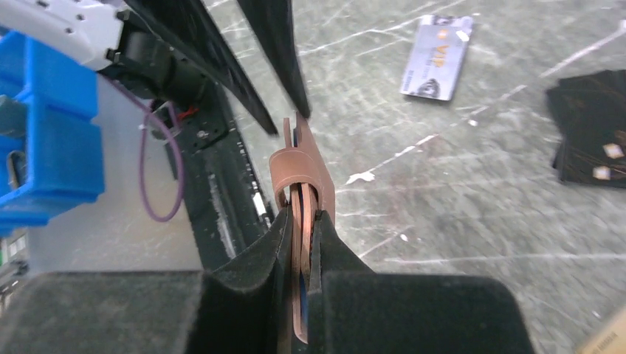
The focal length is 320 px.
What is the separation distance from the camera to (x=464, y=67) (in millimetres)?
353

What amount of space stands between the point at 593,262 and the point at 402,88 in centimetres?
24.4

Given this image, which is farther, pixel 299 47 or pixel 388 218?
pixel 299 47

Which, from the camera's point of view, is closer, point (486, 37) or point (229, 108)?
point (486, 37)

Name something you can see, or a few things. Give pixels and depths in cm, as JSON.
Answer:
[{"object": "silver-grey credit card", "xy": [437, 57], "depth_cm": 35.4}, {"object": "card holder", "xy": [299, 173], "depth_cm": 13.9}]

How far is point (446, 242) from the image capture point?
12.95 inches

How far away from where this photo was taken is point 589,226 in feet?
0.94

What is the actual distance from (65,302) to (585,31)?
1.423ft

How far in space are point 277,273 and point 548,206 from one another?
31.9 centimetres

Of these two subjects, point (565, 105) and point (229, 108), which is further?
point (229, 108)

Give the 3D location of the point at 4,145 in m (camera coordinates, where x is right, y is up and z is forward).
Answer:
(-0.531, 0.051, 0.536)

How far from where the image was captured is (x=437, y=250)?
13.03 inches

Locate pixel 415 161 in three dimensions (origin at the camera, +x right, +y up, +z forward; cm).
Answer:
(10.8, 1.5, 35.5)

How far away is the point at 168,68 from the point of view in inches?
16.25

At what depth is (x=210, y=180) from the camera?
0.46 meters

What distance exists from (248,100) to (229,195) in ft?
1.07

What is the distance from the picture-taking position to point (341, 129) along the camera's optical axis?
0.40m

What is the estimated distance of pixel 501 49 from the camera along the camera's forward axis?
342 mm
